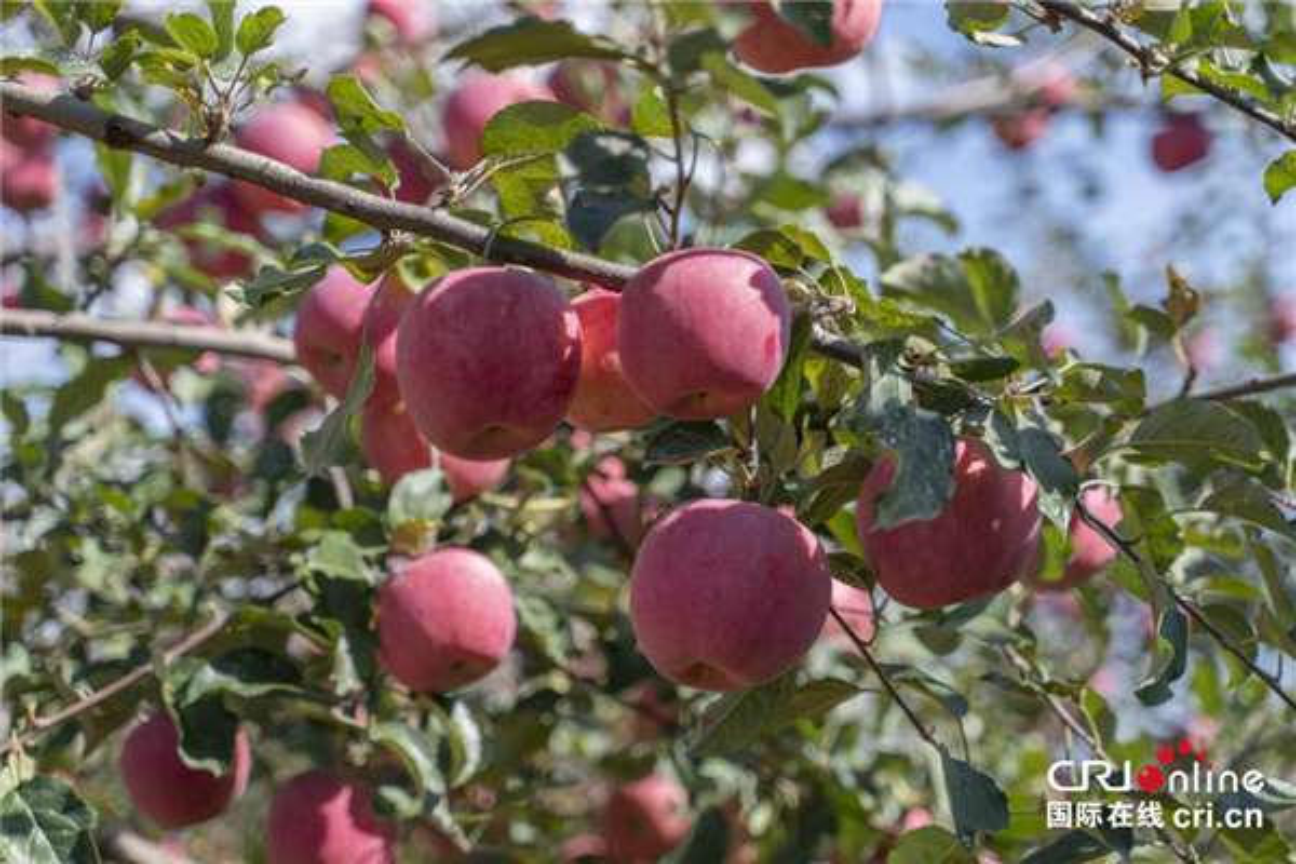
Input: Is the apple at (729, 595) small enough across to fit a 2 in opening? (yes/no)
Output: no
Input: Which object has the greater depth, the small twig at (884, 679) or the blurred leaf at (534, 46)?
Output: the small twig
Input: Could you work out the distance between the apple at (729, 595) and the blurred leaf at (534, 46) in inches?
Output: approx. 9.1 in
